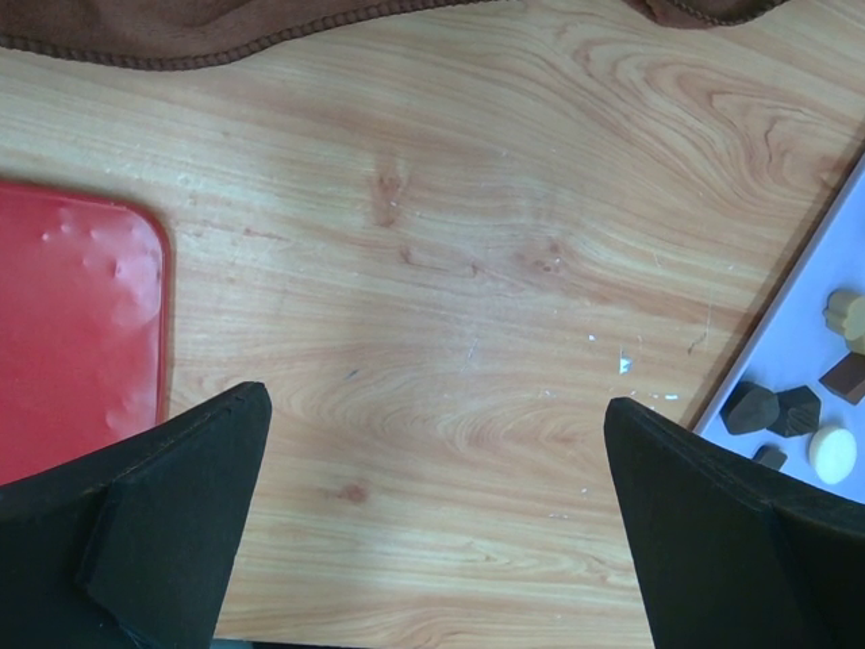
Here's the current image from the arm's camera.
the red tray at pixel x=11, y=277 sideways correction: Left: 19.6cm
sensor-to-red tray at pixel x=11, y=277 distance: 26.4cm
